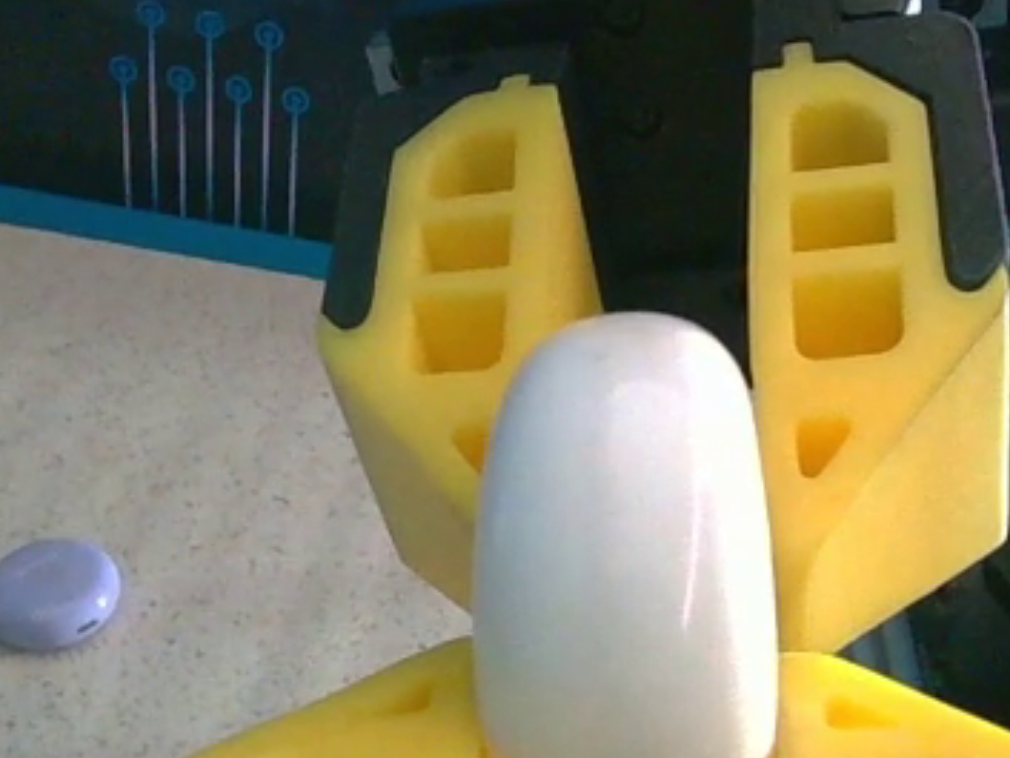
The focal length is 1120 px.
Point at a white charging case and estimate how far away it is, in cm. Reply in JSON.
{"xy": [628, 567], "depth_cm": 6.8}
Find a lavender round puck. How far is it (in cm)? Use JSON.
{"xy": [52, 599], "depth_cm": 42.7}
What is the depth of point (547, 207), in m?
0.123
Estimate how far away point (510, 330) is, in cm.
11.4
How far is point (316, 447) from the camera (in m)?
0.559
